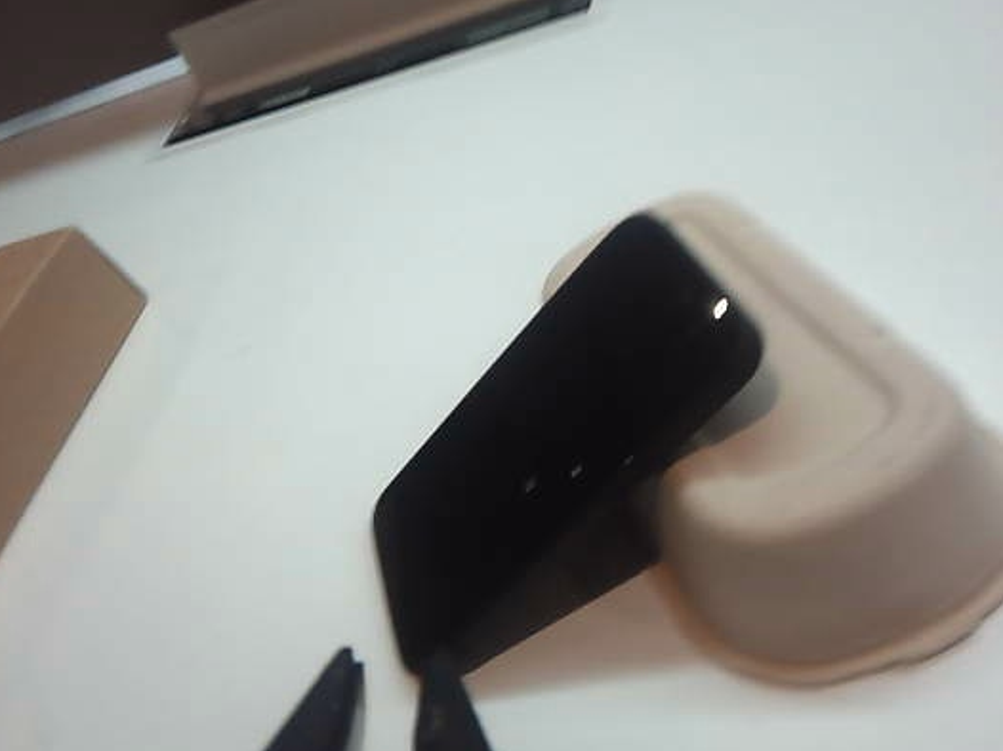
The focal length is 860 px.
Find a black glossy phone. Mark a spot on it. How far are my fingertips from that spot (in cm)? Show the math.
Where the fingertips would meet: at (395, 683), depth: about 9.6 cm
Black glossy phone: at (506, 525), depth: about 27.5 cm
Forward = object depth - fingertip depth = 27.5 - 9.6 = 17.9 cm
Right of the fingertips: about 1.8 cm
Down from the fingertips: about 2.0 cm
Straight-line distance = sqrt(forward^2 + right^2 + down^2) = sqrt(17.9^2 + 1.8^2 + 2.0^2) = 18.1 cm
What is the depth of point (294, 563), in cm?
35.1
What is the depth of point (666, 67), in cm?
49.5
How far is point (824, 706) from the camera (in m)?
0.236
